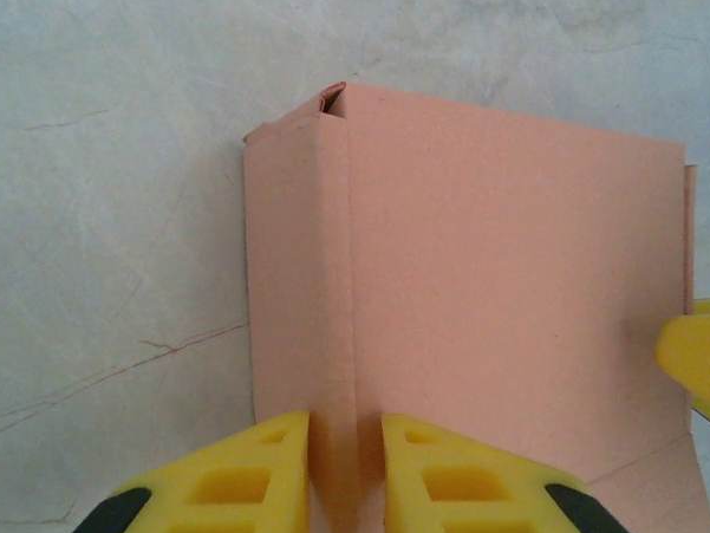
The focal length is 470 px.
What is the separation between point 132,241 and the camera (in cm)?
10.1

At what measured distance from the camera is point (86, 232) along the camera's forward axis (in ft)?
0.31

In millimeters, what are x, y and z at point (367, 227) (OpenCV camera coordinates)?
(2, -7, 89)

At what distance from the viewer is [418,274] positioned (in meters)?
0.10

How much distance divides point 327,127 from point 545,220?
0.07 metres

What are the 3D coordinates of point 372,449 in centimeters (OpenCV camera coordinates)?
(0.3, 3.5, 8.9)

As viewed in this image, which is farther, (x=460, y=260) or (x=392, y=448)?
(x=460, y=260)

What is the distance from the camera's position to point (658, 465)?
0.16 meters

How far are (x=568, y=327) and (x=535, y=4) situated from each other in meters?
0.14

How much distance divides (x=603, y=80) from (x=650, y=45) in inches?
2.39

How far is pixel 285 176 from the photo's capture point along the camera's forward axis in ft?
0.30

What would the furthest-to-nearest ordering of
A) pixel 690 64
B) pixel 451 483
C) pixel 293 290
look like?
1. pixel 690 64
2. pixel 293 290
3. pixel 451 483

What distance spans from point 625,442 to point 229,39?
16.6 cm

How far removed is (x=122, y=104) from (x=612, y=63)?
232 millimetres

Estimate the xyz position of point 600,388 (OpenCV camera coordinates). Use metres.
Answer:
(0.073, 0.036, 0.139)

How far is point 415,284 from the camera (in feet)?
0.32

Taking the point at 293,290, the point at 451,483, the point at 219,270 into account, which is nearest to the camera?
the point at 451,483

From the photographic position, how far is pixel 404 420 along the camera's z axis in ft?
0.28

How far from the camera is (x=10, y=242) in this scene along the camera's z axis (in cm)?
8.7

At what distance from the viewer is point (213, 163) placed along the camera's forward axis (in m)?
0.11

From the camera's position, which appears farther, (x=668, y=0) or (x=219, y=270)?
(x=668, y=0)

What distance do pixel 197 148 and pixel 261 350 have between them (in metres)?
0.05

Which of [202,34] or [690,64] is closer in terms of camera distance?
[202,34]
